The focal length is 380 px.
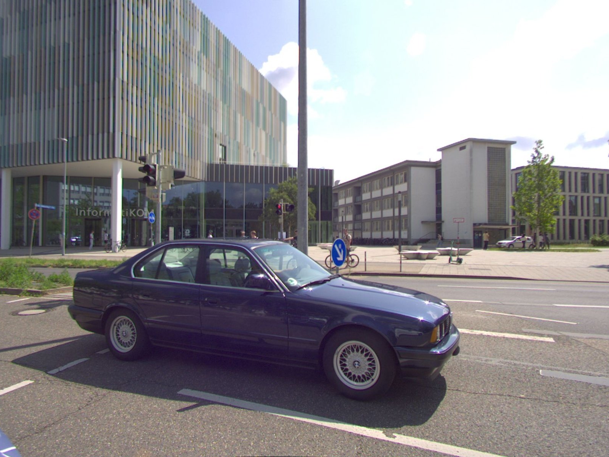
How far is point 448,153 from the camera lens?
167ft

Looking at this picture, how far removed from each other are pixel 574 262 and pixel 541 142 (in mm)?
16952

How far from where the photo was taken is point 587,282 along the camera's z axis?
572 inches

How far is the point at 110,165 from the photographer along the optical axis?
34.3m

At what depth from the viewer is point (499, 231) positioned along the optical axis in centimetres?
4981

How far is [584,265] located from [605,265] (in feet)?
3.76

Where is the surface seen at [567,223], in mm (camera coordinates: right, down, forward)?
(43120, -833, 65837)

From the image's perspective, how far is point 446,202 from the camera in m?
51.4

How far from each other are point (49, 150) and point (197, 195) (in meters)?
16.3

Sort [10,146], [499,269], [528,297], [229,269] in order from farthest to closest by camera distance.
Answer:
[10,146] > [499,269] > [528,297] > [229,269]

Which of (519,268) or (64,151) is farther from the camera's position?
(64,151)

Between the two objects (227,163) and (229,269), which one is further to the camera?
(227,163)

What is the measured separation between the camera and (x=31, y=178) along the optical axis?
133 ft

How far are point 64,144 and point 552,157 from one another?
141ft

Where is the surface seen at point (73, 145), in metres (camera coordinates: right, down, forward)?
(-21.34, -7.43, 33.58)

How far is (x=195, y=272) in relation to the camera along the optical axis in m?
5.24

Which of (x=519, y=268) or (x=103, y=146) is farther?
(x=103, y=146)

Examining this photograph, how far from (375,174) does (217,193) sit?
26203 millimetres

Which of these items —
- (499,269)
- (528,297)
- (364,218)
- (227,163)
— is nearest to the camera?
(528,297)

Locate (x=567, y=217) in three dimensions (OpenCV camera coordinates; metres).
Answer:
(43.11, -1.80, 65.81)

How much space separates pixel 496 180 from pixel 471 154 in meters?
4.91

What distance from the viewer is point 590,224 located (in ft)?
221

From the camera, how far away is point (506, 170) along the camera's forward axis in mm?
49305
